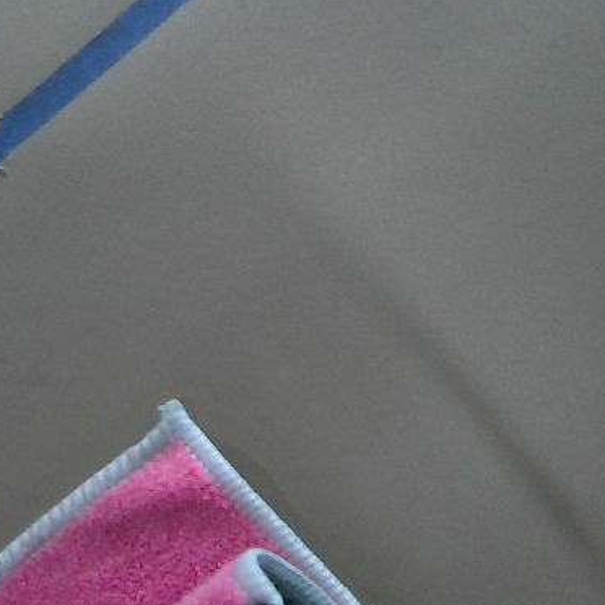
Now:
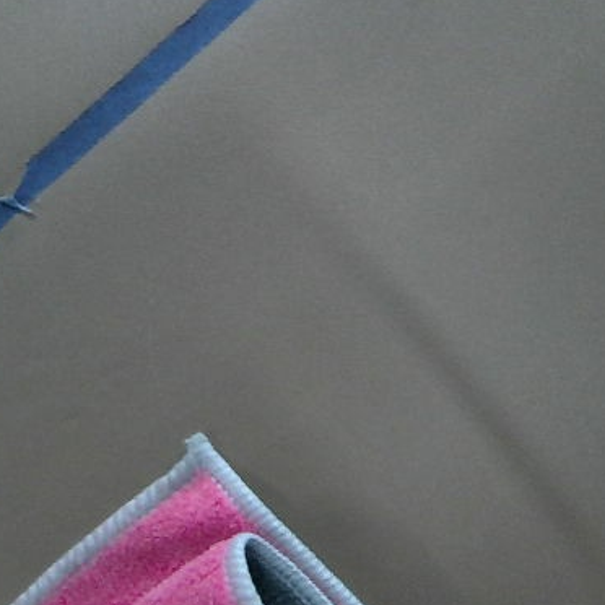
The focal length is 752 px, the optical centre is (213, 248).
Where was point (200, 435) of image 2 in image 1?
[175, 401]
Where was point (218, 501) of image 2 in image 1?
[192, 471]
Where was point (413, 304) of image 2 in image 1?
[398, 270]
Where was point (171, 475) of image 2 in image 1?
[143, 444]
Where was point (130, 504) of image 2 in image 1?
[99, 475]
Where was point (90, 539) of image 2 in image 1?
[56, 511]
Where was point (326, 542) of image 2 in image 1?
[303, 519]
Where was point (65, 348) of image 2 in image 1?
[34, 312]
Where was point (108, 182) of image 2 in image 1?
[83, 140]
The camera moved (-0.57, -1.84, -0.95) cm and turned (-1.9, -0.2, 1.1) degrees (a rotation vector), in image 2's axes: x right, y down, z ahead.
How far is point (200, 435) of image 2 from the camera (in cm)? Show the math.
Same point in image 1: (175, 401)
Lens distortion: small
Corrected for the turn = (175, 401) rotated by (1.9, 0.2, -1.1) degrees = (181, 376)
Parallax in y = 376 - 435 = -59 px
Pixels from centre = 376 - 248 = 128 px
Depth = (focal length * move down - pixels from centre * move ahead) / parallax = (752 * (-1.84) - 128 * (-0.95)) / (-59) = (-1383.68 - (-121.6)) / (-59) = -1262.08 / (-59) = 21.4 cm
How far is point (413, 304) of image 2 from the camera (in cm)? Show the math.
Same point in image 1: (398, 270)
Lens distortion: small
Corrected for the turn = (398, 270) rotated by (1.9, 0.2, -1.1) degrees = (401, 241)
Parallax in y = 241 - 304 = -63 px
Pixels from centre = 241 - 248 = -7 px
Depth = (focal length * move down - pixels from centre * move ahead) / parallax = (752 * (-1.84) - (-7) * (-0.95)) / (-63) = (-1383.68 - 6.65) / (-63) = -1390.33 / (-63) = 22.1 cm
